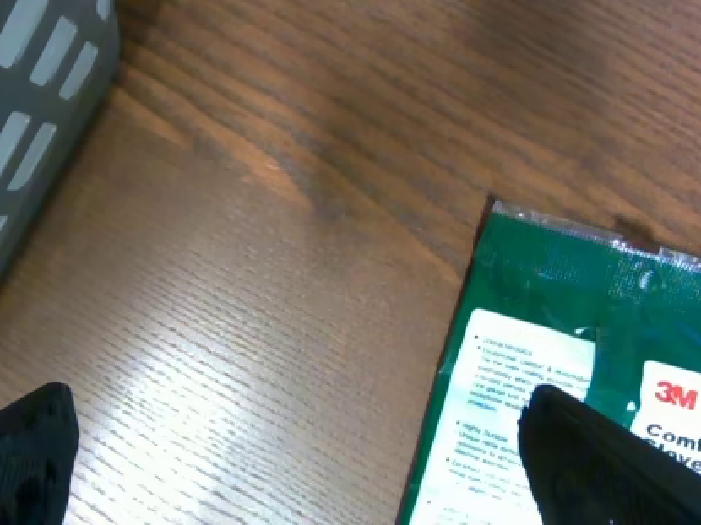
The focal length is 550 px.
### How far must you still advance to be level with the teal packet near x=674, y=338?
A. 10 centimetres B. 7 centimetres C. 5 centimetres
A

### For the teal packet, what's the left/right correction for the gripper?
A. right by 15 centimetres B. left by 15 centimetres
A

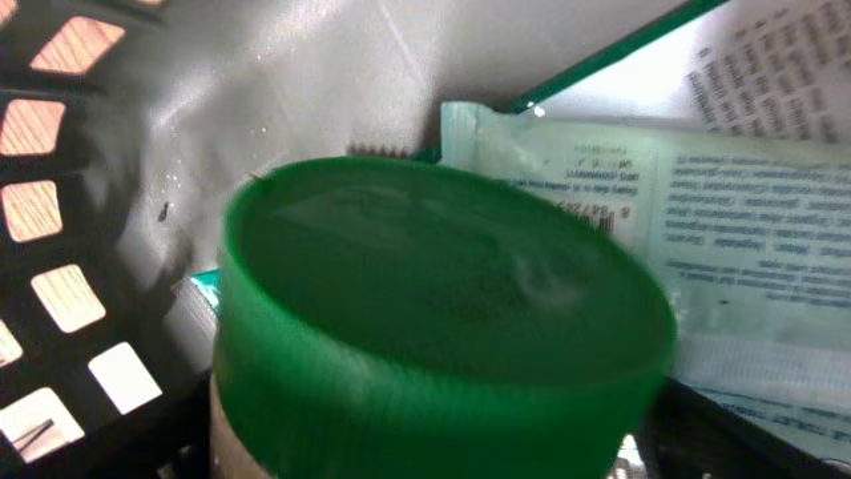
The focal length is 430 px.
### For the green packet near x=725, y=206, what's the left/right correction for the gripper?
A. right by 6 centimetres B. left by 6 centimetres
A

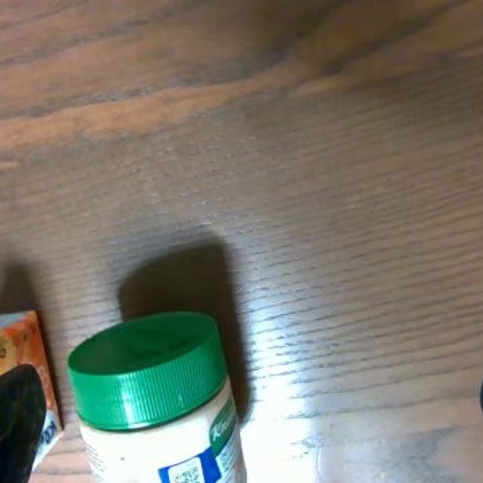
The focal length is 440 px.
### For the green-lidded jar, what's the left/right correction for the gripper?
A. left by 4 centimetres B. right by 4 centimetres
A

